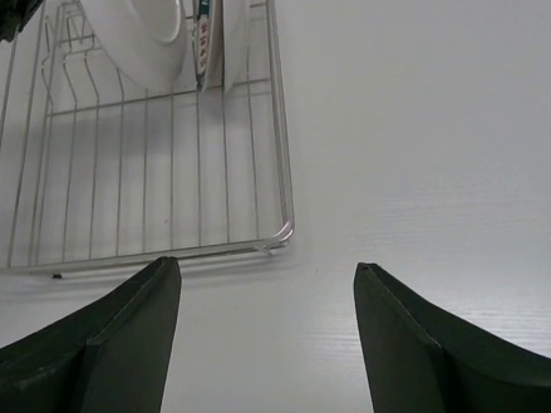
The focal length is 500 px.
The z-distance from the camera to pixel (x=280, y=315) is 18.8 in.
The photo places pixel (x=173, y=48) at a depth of 17.9 in.
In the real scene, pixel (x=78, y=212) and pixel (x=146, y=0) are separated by 9.7 in, point to point.
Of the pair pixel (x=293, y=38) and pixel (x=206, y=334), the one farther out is pixel (x=293, y=38).
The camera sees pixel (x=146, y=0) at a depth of 17.1 in.
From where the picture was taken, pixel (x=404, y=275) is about 18.5 in away.
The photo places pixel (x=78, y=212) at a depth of 21.6 in.
